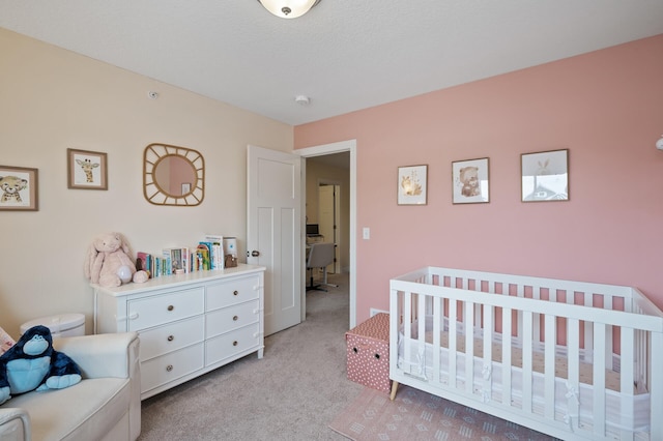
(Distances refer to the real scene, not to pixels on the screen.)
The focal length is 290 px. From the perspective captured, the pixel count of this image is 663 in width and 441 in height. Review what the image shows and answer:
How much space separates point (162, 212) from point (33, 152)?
827mm

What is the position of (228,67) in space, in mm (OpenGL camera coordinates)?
(-768, 1138, -2146)

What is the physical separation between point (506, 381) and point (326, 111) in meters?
2.70

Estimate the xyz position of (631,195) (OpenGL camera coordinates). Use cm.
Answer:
(192, 16, -185)

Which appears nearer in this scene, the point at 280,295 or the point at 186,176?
the point at 186,176

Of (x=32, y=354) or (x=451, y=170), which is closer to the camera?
(x=32, y=354)

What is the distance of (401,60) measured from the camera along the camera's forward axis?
204 cm

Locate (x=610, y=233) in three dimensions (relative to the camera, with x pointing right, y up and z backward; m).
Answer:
(1.84, -0.09, -1.90)

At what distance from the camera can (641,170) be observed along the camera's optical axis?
182cm

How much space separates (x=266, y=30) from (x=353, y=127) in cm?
150

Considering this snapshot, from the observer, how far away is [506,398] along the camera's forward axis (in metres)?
1.57

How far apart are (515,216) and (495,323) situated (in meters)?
0.86

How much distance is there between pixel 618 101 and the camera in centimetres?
188

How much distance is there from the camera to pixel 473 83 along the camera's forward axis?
2375mm

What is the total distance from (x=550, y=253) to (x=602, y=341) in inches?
34.4

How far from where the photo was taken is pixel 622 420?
131 centimetres

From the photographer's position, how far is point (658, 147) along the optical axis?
1.61 metres

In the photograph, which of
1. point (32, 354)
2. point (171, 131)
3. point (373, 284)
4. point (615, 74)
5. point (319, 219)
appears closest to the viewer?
point (32, 354)

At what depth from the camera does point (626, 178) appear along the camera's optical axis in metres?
1.86

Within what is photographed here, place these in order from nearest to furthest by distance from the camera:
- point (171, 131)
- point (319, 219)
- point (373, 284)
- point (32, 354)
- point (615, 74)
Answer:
point (32, 354)
point (615, 74)
point (171, 131)
point (373, 284)
point (319, 219)

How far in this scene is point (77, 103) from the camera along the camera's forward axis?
196cm

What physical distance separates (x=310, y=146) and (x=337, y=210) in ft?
10.6
